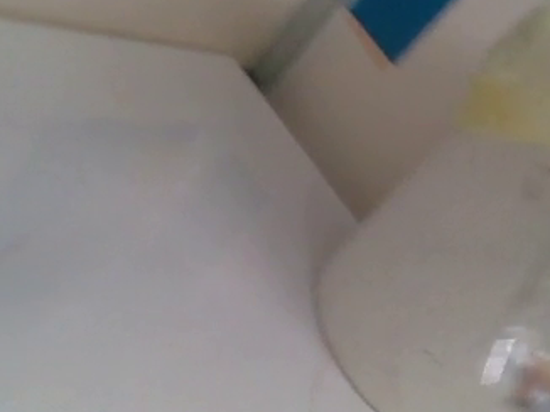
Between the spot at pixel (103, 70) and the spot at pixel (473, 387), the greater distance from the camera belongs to the spot at pixel (103, 70).
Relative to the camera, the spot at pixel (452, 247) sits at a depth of 45.7 centimetres.
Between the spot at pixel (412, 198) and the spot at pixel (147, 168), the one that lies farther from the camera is the spot at pixel (147, 168).
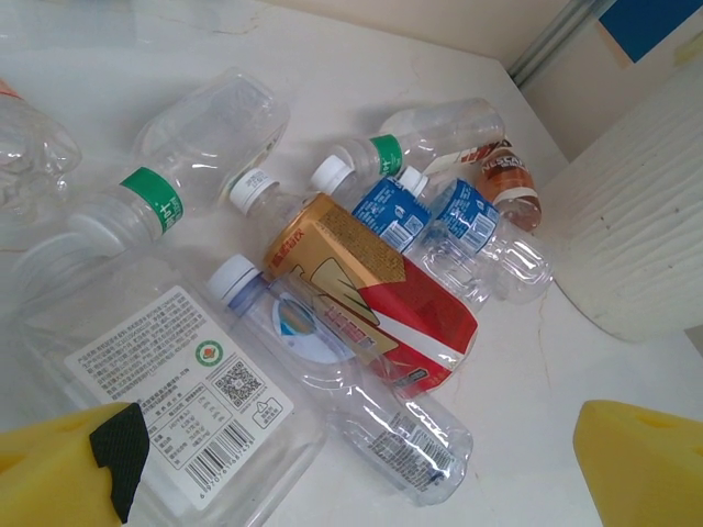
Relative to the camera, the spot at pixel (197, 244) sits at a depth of 28.8 centimetres.
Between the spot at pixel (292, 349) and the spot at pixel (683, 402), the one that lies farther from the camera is the spot at pixel (683, 402).
